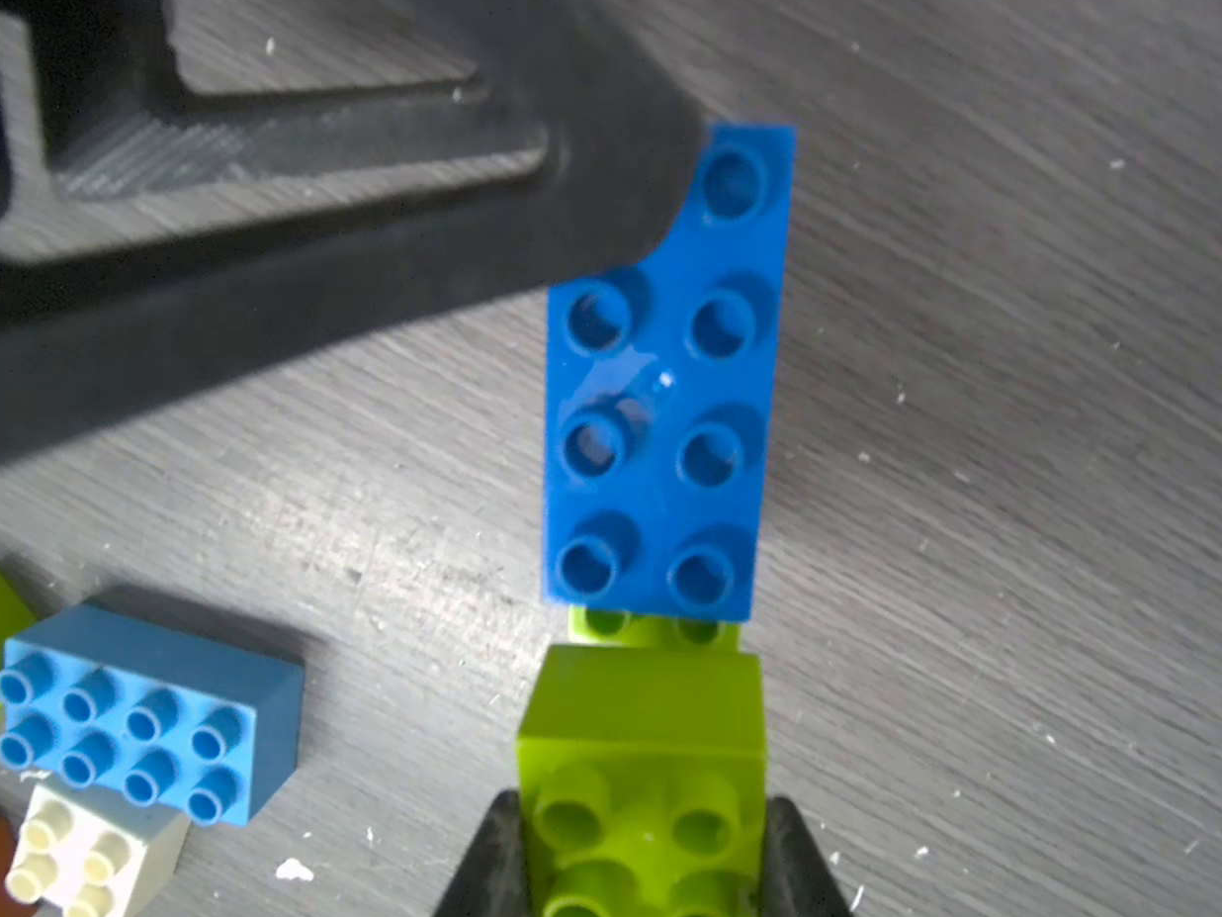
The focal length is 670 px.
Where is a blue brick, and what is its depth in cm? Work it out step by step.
Position in the image: (664, 331)
Edges: (548, 357), (774, 376)
Size in pixels = √((774 - 548)² + (376 - 357)²) = 227 px
Actual size ≈ 2.9 cm
Depth = focal length · actual size / size in pixels = 670 · 2.9 / 227 = 8.6 cm
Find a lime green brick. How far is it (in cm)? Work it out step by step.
Position in the image: (645, 723)
Edges: (521, 798), (765, 805)
Size in pixels = √((765 - 521)² + (805 - 798)²) = 244 px
Actual size ≈ 2.9 cm
Depth = focal length · actual size / size in pixels = 670 · 2.9 / 244 = 8.0 cm
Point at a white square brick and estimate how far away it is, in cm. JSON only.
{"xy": [98, 851], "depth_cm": 16.4}
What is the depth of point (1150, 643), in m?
0.148
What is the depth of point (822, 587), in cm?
15.3
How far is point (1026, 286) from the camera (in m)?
0.136
